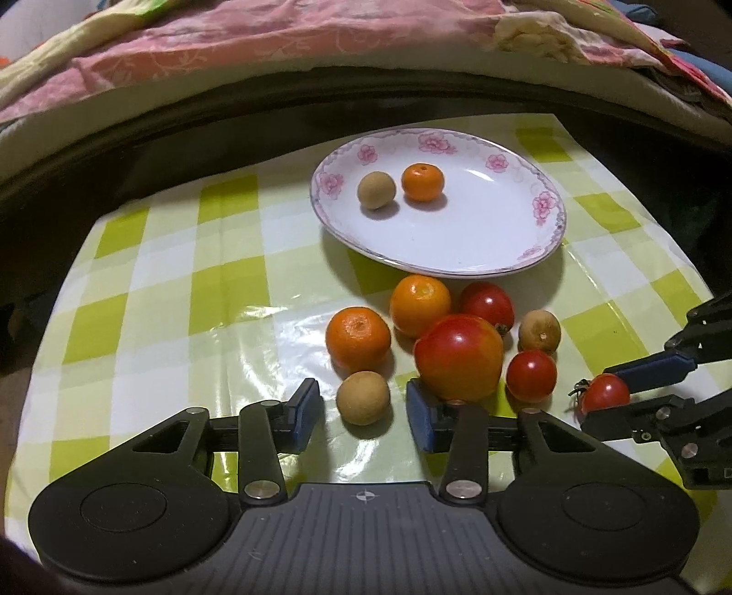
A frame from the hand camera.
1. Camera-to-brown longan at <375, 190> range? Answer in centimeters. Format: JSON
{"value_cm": 23.3}
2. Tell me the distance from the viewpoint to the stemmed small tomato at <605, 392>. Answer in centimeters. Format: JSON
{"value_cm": 13.5}
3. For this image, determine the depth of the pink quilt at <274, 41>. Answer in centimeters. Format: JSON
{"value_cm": 20.7}
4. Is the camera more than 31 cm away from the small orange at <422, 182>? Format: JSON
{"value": false}
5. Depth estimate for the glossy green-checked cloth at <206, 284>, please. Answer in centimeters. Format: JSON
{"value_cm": 21.6}
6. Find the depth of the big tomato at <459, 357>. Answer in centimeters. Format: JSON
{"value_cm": 13.8}
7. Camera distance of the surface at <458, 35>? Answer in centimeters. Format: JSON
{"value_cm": 22.9}
